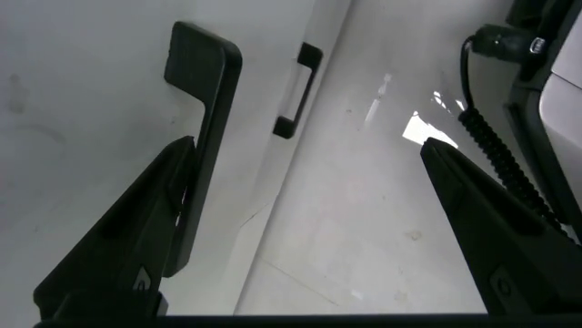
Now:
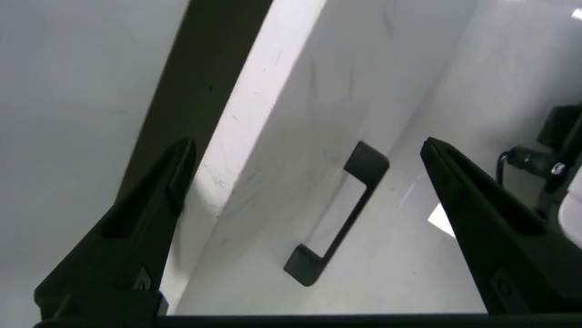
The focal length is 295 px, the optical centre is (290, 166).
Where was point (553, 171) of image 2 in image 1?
[531, 50]
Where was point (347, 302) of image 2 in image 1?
[323, 240]
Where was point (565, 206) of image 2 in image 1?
[547, 92]
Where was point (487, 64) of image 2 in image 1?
out of view
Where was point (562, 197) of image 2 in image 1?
[543, 82]
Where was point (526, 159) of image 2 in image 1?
[496, 42]
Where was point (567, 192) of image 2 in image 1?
[551, 74]
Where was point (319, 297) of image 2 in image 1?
[294, 241]
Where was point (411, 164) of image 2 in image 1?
[367, 77]
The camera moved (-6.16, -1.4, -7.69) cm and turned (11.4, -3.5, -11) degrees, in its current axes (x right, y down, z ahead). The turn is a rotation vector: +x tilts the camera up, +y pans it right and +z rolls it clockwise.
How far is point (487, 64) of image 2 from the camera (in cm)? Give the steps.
Same point in image 1: out of view, so can't triangulate
Depth by eye ≈ 51.1 cm
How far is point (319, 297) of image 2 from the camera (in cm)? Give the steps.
Same point in image 1: (294, 241)
Lens distortion: small
Corrected for the turn = (294, 241) rotated by (-11.4, 3.5, 11) degrees = (292, 309)
Shift in x = 292 − 319 = -27 px
Pixels from centre = 292 − 290 = 2 px
Depth = (focal length × move right − pixels from centre × move ahead) ÷ shift = (295 × (-6.16) − 2 × (-7.69)) ÷ (-27) = (-1817.2 − (-15.38)) ÷ (-27) = -1801.82 ÷ (-27) = 66.7 cm
